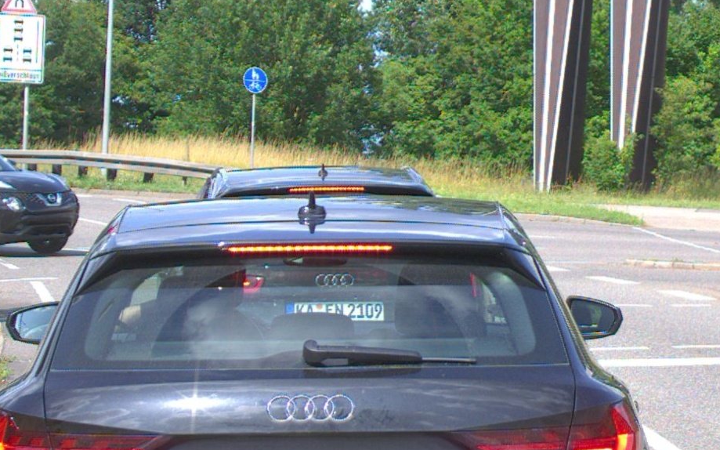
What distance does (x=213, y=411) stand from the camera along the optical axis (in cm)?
601

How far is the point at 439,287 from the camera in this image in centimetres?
668

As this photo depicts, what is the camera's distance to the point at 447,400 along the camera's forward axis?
6.09 metres

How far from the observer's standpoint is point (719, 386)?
17.4 meters

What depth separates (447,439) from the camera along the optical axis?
6.16m

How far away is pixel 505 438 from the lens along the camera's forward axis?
6.14 meters

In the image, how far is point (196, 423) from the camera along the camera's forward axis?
20.5 ft
